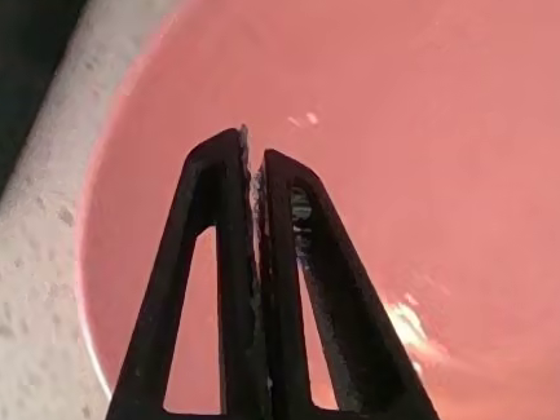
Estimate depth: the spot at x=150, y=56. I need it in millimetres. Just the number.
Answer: 180
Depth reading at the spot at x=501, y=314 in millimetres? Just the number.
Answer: 218
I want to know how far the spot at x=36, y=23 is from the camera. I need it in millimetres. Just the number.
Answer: 189
